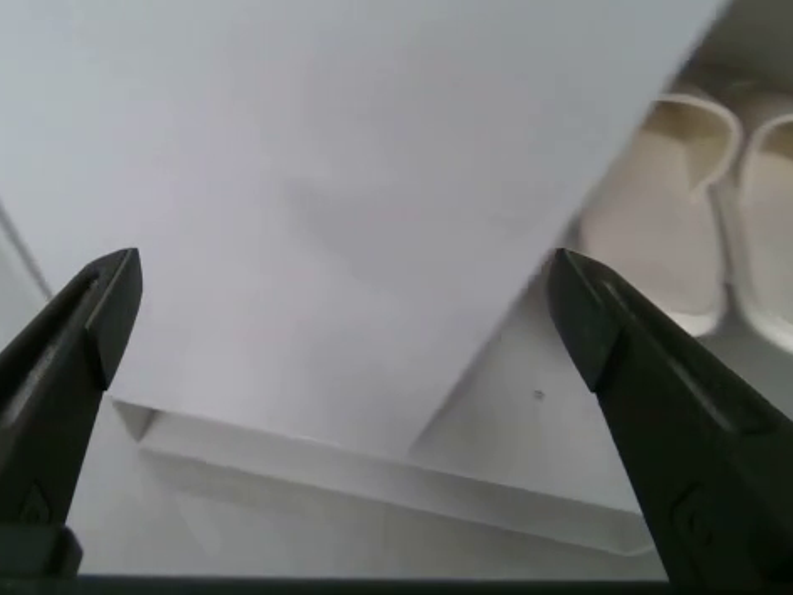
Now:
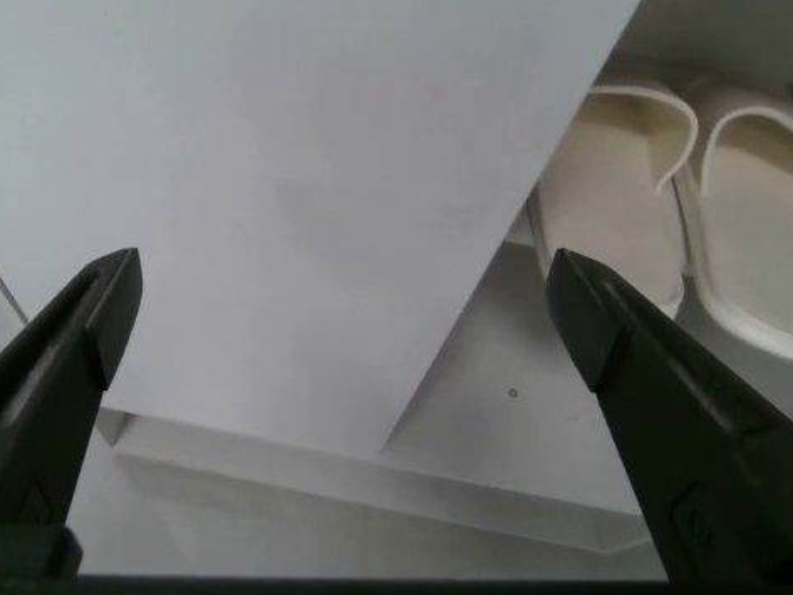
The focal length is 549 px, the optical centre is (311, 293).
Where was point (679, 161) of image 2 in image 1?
[719, 168]
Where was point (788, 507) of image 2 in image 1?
on the gripper
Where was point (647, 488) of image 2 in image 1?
on the gripper
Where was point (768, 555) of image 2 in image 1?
on the gripper
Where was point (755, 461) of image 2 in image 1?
on the gripper
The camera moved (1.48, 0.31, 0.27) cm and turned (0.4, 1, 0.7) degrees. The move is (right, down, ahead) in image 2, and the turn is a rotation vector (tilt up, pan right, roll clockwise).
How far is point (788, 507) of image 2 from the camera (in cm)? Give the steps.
In image 1: it moves with the camera, so can't triangulate
Depth by eye ≈ 6.4 cm
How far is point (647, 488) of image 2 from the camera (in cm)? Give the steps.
In image 1: it moves with the camera, so can't triangulate
Depth by eye ≈ 8.9 cm
